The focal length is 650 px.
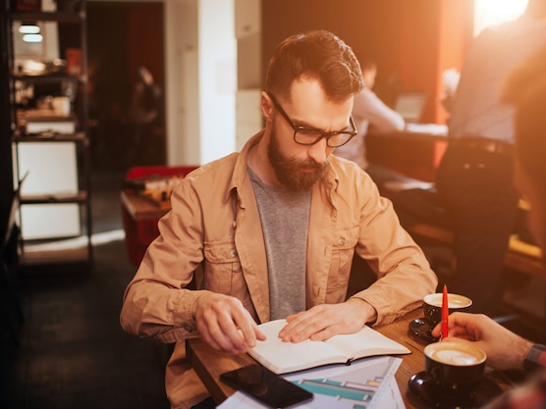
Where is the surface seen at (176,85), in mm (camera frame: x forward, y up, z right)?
(9940, 1825, -1485)

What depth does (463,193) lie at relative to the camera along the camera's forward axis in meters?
2.98

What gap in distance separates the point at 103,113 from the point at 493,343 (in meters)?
14.0

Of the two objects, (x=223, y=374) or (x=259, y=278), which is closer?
(x=223, y=374)

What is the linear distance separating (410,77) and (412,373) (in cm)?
448

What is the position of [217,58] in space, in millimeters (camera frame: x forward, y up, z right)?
(8407, 1901, -721)

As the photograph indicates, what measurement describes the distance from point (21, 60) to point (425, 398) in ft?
20.6

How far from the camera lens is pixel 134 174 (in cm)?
362

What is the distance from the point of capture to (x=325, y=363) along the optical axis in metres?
1.24

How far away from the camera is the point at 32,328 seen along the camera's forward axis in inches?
155

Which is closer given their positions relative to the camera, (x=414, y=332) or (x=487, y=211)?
(x=414, y=332)

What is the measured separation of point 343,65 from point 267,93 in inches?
8.6

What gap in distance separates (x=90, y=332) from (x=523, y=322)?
248 centimetres

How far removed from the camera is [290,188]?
1.77 m

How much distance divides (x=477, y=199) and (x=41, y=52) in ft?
15.6

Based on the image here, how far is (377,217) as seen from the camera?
182cm

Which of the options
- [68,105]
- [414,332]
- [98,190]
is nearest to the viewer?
[414,332]

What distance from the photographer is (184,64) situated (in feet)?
30.1

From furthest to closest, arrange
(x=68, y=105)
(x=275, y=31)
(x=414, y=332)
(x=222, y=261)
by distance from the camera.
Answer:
(x=68, y=105)
(x=275, y=31)
(x=222, y=261)
(x=414, y=332)

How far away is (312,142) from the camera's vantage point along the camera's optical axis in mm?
1685

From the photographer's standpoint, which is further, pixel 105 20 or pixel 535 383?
pixel 105 20

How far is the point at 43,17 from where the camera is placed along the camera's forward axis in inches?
191

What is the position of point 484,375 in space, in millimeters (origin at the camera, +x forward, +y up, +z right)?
(1223, -323, 400)
